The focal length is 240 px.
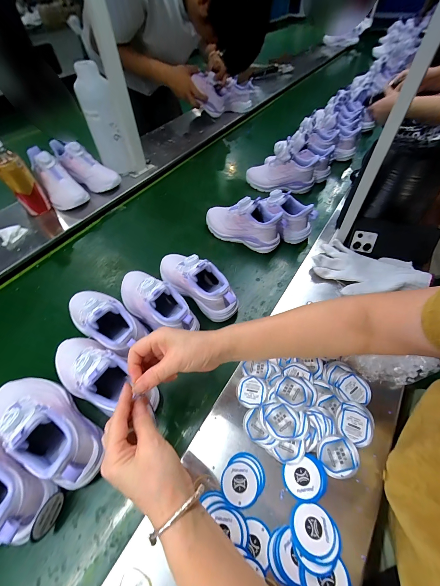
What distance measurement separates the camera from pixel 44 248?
60.9cm

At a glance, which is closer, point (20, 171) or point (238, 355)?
point (238, 355)

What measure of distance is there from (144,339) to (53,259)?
1.500 feet

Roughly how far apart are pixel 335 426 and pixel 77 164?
863mm

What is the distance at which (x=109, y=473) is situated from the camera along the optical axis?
0.230 meters

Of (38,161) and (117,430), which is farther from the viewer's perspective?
(38,161)

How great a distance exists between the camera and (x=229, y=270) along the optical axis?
1.884ft

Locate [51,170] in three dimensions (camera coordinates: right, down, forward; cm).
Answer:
(-44.6, -32.5, 64.8)

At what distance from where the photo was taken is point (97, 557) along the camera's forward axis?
0.305 meters

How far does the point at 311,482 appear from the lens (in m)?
0.310

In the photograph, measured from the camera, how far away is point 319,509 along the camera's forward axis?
29.6 centimetres

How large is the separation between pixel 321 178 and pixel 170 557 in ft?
2.930

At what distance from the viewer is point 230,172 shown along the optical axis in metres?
0.882

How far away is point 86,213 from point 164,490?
72.4 cm

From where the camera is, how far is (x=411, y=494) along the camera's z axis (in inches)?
10.75

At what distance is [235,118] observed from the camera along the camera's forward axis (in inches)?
44.90

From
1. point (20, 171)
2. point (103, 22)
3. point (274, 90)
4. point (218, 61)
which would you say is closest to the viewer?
point (103, 22)

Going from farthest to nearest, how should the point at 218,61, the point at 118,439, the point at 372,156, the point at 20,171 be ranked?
the point at 218,61 > the point at 20,171 > the point at 372,156 > the point at 118,439

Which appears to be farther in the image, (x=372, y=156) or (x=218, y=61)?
(x=218, y=61)

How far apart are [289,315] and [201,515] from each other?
0.235 m

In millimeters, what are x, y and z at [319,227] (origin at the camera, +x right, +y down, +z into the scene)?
(273, -180, 672)

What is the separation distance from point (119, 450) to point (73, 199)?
0.664 m

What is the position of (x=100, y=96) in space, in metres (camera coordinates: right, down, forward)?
(-0.308, -0.505, 0.626)
